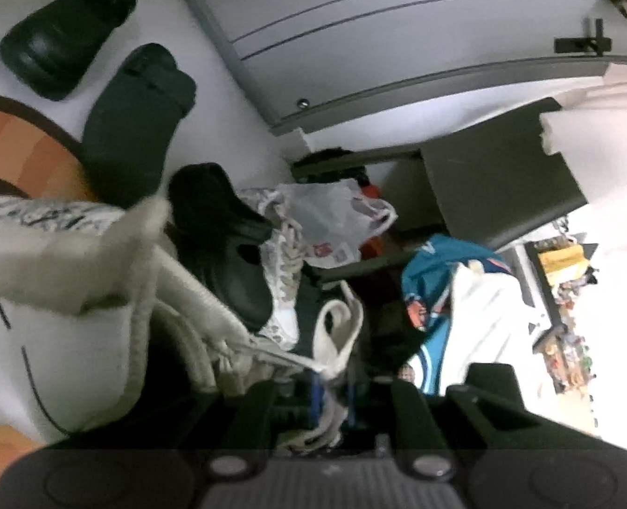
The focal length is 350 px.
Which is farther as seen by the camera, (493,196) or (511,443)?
(493,196)

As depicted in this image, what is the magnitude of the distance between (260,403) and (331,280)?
685 millimetres

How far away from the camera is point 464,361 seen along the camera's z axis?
50.1cm

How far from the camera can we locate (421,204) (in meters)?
1.154

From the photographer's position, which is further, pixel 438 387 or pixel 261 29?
pixel 261 29

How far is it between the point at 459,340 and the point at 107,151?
21.75 inches

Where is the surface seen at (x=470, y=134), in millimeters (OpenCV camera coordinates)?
(414, -328, 810)

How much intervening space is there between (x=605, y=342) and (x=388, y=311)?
1448 millimetres

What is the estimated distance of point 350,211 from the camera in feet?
2.533

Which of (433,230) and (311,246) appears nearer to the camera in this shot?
(311,246)

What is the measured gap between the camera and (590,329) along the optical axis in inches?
59.00

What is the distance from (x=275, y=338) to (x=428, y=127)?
71.3 cm

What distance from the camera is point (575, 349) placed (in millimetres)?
1511

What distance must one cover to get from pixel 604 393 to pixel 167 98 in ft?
7.328

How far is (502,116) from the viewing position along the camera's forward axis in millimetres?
761

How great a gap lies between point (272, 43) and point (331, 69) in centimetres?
15.9

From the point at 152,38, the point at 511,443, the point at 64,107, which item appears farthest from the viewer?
the point at 152,38

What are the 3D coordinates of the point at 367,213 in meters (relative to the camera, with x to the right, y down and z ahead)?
(0.123, -0.095, 0.774)

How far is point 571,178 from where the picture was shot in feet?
1.861

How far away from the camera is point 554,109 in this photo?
67.9 centimetres

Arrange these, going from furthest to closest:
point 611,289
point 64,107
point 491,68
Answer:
1. point 611,289
2. point 491,68
3. point 64,107

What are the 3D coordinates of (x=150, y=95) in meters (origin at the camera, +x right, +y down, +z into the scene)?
(-0.185, -0.182, 0.328)

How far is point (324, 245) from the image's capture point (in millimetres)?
796
